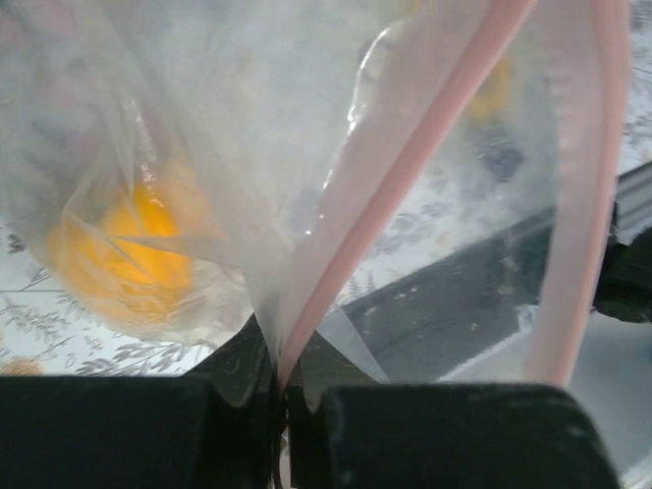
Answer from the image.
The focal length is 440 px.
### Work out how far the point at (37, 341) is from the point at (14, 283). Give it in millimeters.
46 mm.

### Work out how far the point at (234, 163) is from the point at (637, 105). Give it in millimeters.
484 mm.

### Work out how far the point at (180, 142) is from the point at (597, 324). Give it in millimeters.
582 mm.

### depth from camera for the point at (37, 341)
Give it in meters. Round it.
0.30 m.

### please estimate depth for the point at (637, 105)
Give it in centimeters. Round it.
54 cm.

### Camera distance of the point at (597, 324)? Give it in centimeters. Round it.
61 cm.

